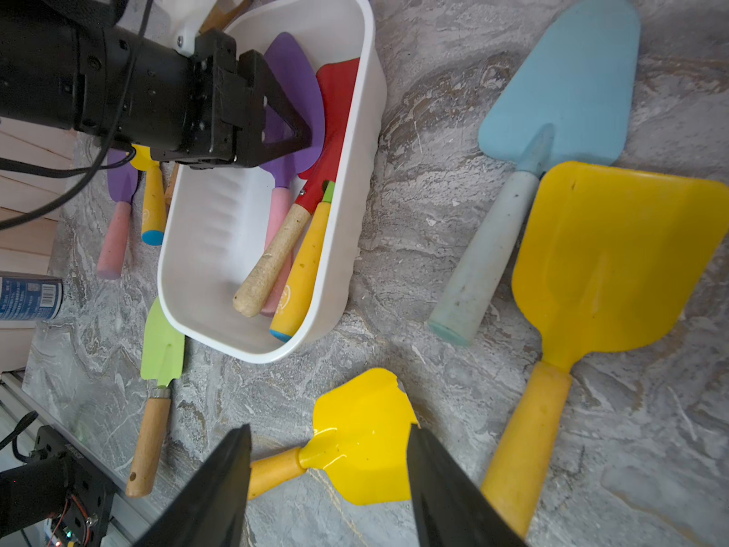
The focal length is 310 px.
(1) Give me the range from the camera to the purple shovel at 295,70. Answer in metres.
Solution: 0.250 m.
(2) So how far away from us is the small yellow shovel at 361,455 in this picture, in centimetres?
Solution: 21.6 cm.
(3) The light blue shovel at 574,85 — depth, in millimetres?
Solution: 194 mm.
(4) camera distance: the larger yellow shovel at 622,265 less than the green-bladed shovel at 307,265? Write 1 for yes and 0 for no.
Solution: 1
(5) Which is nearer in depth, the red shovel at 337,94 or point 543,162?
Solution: Point 543,162.
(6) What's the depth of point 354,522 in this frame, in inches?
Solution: 8.6 in.
